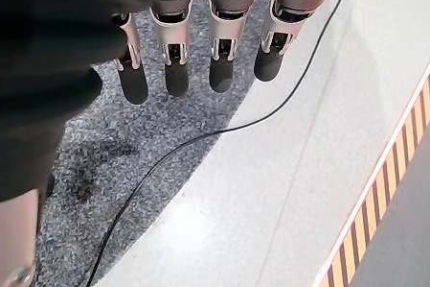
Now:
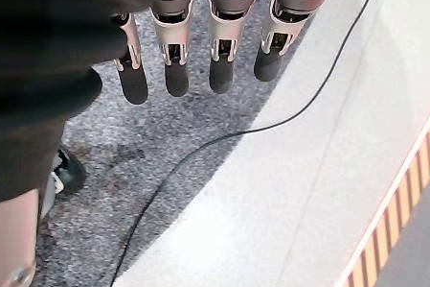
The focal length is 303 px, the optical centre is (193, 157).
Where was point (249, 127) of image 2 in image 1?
[226, 126]
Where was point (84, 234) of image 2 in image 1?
[55, 243]
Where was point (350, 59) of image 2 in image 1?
[326, 54]
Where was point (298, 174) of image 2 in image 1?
[276, 171]
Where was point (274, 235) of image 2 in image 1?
[253, 234]
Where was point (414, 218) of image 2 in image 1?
[391, 210]
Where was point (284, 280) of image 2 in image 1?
[265, 278]
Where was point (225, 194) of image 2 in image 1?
[203, 194]
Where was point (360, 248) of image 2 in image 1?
[339, 242]
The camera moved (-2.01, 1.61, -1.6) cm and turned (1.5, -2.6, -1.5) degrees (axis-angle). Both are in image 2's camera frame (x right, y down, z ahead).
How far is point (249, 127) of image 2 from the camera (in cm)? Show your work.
Match in image 1: (226, 126)
Lens distortion: small
Without the rotation = (226, 126) rotated by (-1.5, 2.6, 1.5) degrees = (241, 135)
Parallax in x = 241 - 249 = -8 px, too small to triangulate
Estimated depth: about 63.8 cm
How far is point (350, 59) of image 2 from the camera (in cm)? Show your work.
Match in image 1: (326, 54)
Lens distortion: small
Without the rotation = (326, 54) rotated by (-1.5, 2.6, 1.5) degrees = (344, 64)
Parallax in x = 344 - 350 = -6 px, too small to triangulate
Estimated depth: about 74.0 cm
